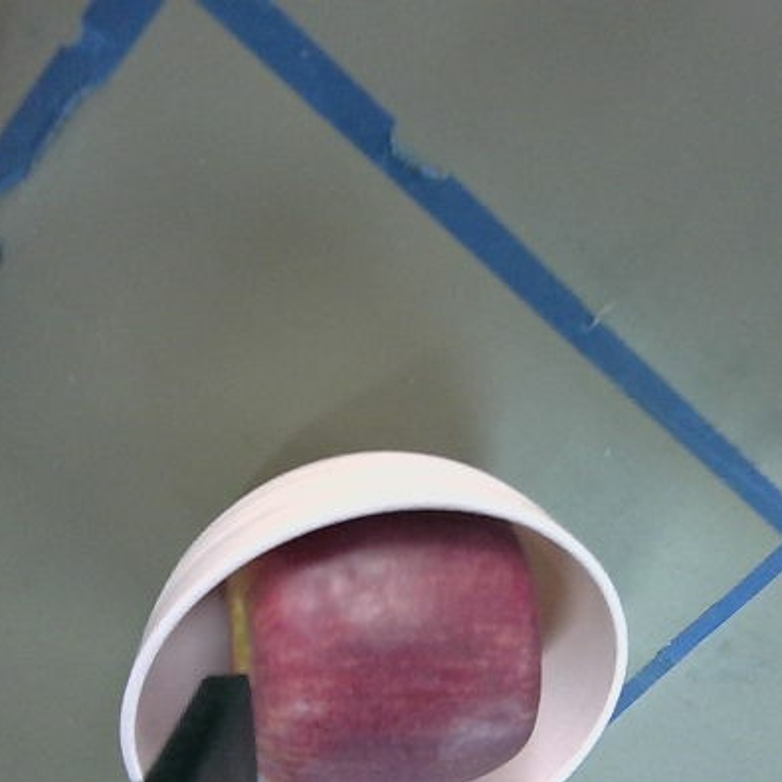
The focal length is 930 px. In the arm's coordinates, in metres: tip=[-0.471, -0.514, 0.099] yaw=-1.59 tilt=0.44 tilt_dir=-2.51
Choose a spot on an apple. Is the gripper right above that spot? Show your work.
Apple: pixel (391, 644)
Where the gripper would land: (455, 537)
Error right in the image: about -0.019 m
Error up in the image: about -0.012 m
Image right, in the arm's axes = (cos(yaw), sin(yaw)) = (cos(-1.59), sin(-1.59)) = (-0.019, -1.000)
Image up, in the arm's axes = (-sin(yaw), cos(yaw)) = (1.000, -0.019)
Move = error right * image right + error up * image up = -0.019 * (-0.019, -1.000) + (-0.012) * (1.000, -0.019) = (-0.012, 0.019) m
Target = tip + move = (-0.471, -0.514) + (-0.012, 0.019) = (-0.483, -0.495) m
Length of the move = sqrt((-0.012)^2 + 0.019^2) = 0.022 m
Lined up (within 0.02 m)? 0.022 >= 0.02, so no
